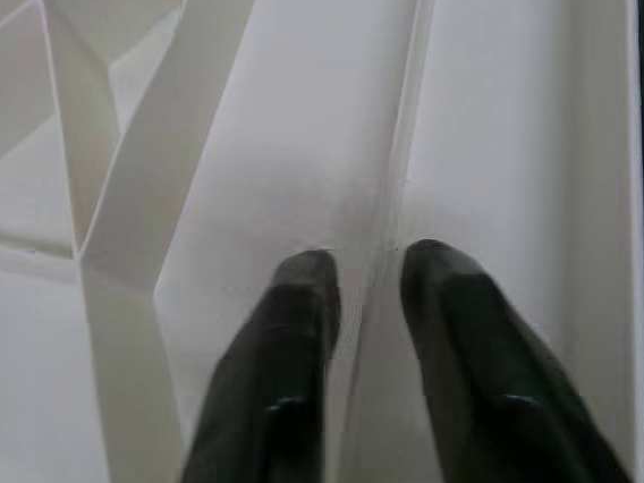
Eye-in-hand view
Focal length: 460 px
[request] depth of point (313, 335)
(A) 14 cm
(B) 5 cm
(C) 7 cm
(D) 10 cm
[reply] (C) 7 cm
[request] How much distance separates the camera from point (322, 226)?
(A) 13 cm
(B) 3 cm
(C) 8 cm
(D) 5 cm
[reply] (A) 13 cm
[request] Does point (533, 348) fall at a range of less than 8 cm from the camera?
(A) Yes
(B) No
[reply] (A) Yes
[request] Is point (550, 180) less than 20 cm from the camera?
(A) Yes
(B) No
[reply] (A) Yes
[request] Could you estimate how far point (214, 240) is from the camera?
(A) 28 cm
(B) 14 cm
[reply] (B) 14 cm
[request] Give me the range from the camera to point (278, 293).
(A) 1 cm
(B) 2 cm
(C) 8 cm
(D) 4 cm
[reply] (C) 8 cm
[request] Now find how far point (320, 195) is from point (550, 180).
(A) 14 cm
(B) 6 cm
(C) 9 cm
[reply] (B) 6 cm
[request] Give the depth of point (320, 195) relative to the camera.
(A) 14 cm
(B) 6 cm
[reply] (A) 14 cm
